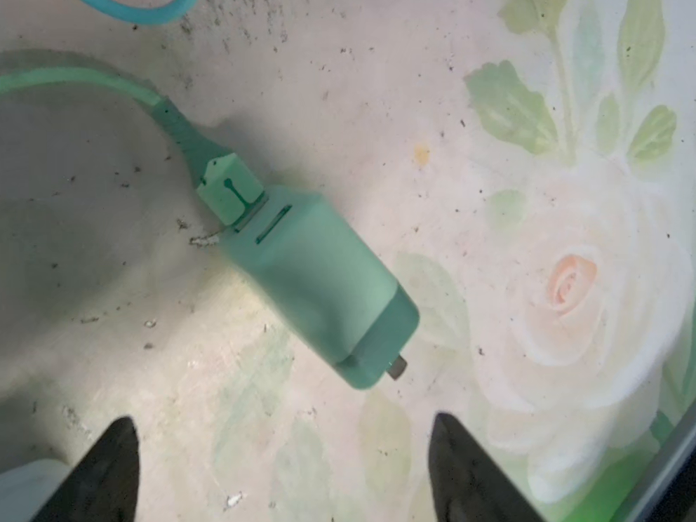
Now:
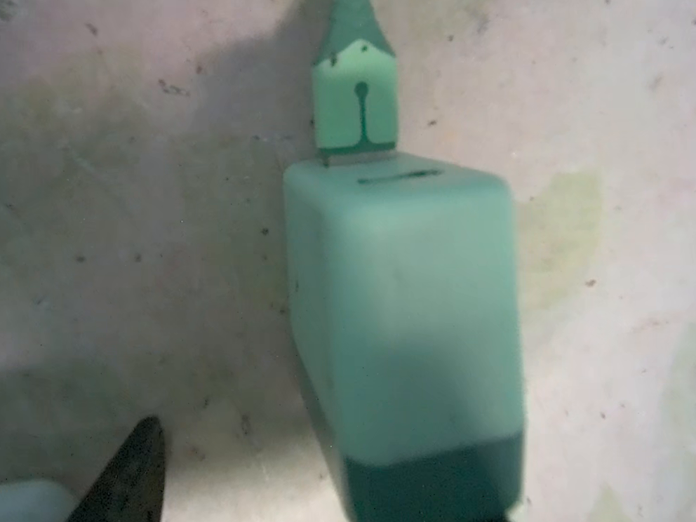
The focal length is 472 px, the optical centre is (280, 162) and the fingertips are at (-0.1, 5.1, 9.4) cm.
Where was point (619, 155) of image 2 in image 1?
[313, 150]
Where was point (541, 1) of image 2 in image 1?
[227, 59]
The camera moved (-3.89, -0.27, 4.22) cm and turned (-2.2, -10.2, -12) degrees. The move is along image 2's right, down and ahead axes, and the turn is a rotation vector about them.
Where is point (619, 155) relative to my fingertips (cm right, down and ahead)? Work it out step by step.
Same point in image 1: (313, 150)
Lens distortion: small
With the camera's turn undone = (313, 150) rotated by (2.2, 10.2, 12) degrees = (403, 148)
Shift in x = 403 - 619 = -216 px
Pixels from centre = 403 - 280 = 123 px
Depth = (focal length · move right - pixels from centre · move ahead) / shift = (472 · (-3.89) - 123 · 4.22) / (-216) = (-1836.08 - 519.06) / (-216) = -2355.14 / (-216) = 10.9 cm
Right of the camera = (x - centre x) · depth / focal length = (619 - 280) · 10.9 / 472 = 7.8 cm
Down from the camera = (y - centre y) · depth / focal length = (155 - 162) · 10.9 / 472 = -0.2 cm
Offset = (right, down, depth) - fingertips = (7.8, -0.2, 10.9) - (-0.1, 5.1, 9.4) = (7.9, -5.3, 1.5) cm
Between the fingers? no
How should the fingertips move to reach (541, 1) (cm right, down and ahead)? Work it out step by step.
Same point in image 1: (227, 59)
Lens distortion: small
With the camera's turn undone = (227, 59) rotated by (2.2, 10.2, 12) degrees = (335, 40)
Shift in x = 335 - 541 = -206 px
Pixels from centre = 335 - 280 = 55 px
Depth = (focal length · move right - pixels from centre · move ahead) / shift = (472 · (-3.89) - 55 · 4.22) / (-206) = (-1836.08 - 232.1) / (-206) = -2068.18 / (-206) = 10.0 cm
Right of the camera ≈ 5.5 cm
Down from the camera ≈ -3.2 cm
Offset = (right, down, depth) - fingertips = (5.5, -3.2, 10.0) - (-0.1, 5.1, 9.4) = (5.6, -8.3, 0.6) cm
Between the fingers? no
